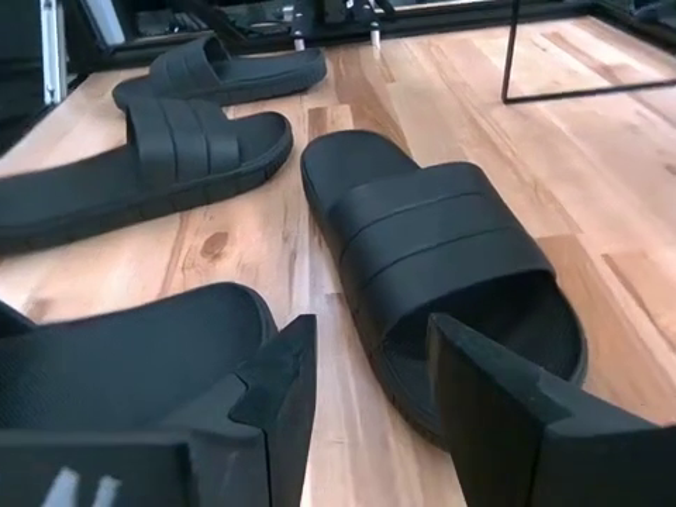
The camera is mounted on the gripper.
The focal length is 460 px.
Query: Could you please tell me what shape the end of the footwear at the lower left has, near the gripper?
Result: Rounded
Query: Depth-wise, pixel (x=668, y=321) or pixel (x=457, y=26): which comes first?
Result: Pixel (x=668, y=321)
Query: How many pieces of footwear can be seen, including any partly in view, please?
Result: Four
Query: Let me know the depth of pixel (x=524, y=410). (in mm)
Result: 63 mm
Query: Tell me the distance between the camera and the crosswise slide at (x=445, y=254). (in mm)
Result: 205 mm
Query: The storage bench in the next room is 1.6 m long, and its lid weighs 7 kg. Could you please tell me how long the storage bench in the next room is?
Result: The storage bench is 1.6 m long.
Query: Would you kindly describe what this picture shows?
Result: Black slide sandals lie on a light wooden surface, with dark gripper jaws in the foreground.
